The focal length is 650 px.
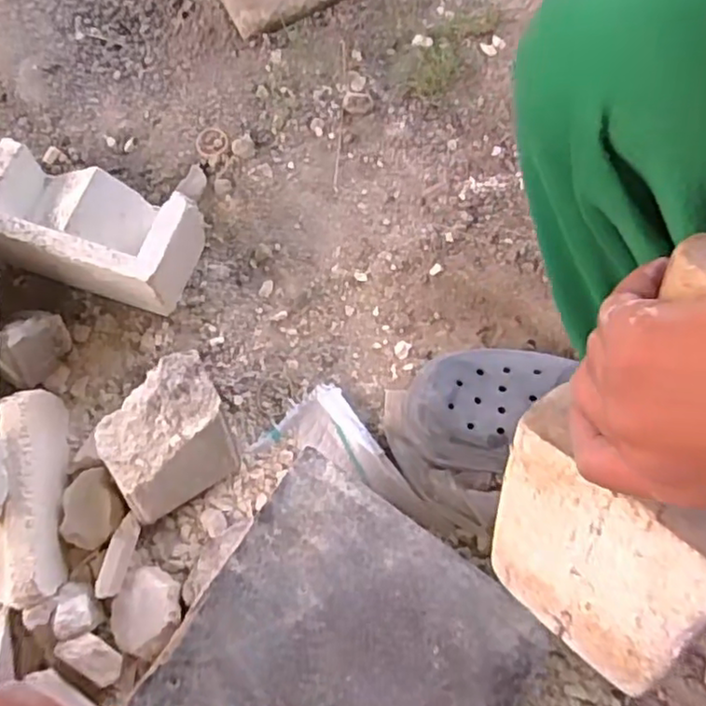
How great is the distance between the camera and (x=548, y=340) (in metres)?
0.680

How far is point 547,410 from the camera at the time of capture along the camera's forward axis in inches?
12.70

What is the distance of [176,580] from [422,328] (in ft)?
1.085

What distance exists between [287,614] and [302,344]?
0.257 meters

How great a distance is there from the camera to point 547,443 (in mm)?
310

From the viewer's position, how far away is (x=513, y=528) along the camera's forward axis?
0.370 m

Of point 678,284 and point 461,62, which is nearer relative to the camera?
point 678,284

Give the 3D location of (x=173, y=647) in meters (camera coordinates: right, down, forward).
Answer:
(-0.140, 0.226, 0.529)

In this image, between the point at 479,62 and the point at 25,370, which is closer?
the point at 25,370

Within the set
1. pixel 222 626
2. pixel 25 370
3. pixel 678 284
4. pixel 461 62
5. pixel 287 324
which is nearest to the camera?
pixel 678 284

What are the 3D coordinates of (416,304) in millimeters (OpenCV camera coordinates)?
(66, -54, 684)

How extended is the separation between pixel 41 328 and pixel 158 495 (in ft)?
0.633

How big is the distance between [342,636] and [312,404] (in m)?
0.209

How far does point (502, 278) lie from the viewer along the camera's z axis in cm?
68.6

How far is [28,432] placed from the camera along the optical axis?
561 millimetres

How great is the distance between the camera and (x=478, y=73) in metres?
0.754

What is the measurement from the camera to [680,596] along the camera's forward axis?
291 millimetres

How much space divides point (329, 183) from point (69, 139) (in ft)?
0.978

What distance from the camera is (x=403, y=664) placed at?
52.9 cm

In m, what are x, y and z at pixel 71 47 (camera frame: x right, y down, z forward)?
(-0.345, -0.376, 0.755)

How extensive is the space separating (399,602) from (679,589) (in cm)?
28.7

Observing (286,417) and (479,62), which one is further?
(479,62)

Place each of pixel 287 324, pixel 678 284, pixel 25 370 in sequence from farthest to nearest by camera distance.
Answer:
pixel 287 324, pixel 25 370, pixel 678 284
